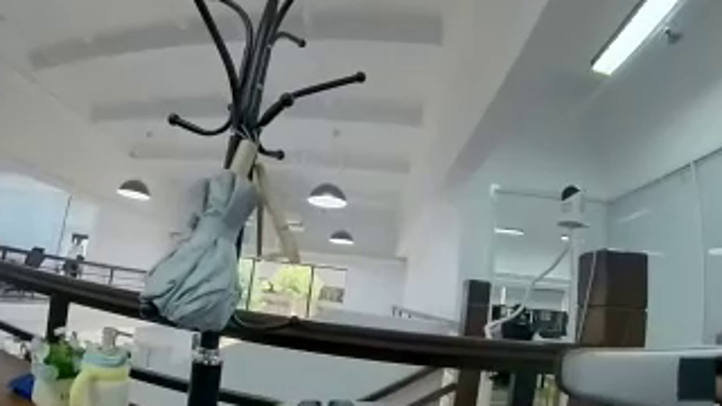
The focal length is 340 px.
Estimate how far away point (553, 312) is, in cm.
423.3
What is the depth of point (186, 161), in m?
5.924
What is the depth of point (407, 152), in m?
4.932
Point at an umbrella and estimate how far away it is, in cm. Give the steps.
Position in the image: (204, 256)
Edges: (173, 325), (247, 178)
Span in the image = √((247 − 173)² + (325 − 178)²) = 165 px
Physical span ≈ 21.6 cm
Depth = focal length × physical span ÷ span in the image = 340 × 21.6 ÷ 165 = 44.5 cm
